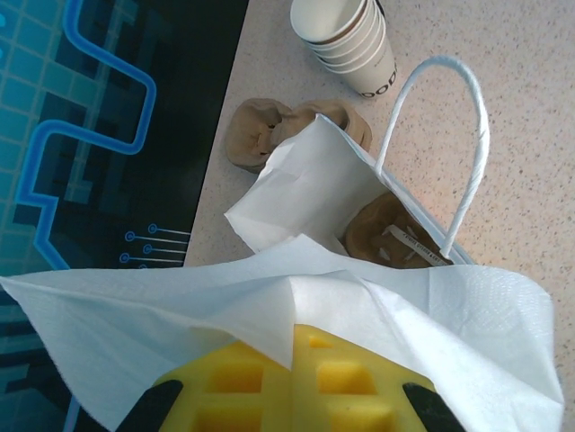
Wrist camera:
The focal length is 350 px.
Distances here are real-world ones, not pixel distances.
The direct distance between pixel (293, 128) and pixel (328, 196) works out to 6.0 in.
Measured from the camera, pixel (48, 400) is 20.5 in away.
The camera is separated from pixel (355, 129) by 16.8 in.
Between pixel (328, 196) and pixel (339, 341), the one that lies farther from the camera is pixel (328, 196).
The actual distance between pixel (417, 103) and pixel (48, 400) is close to 27.2 in.
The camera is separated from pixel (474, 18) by 18.1 in.
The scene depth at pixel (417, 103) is 19.1 in.
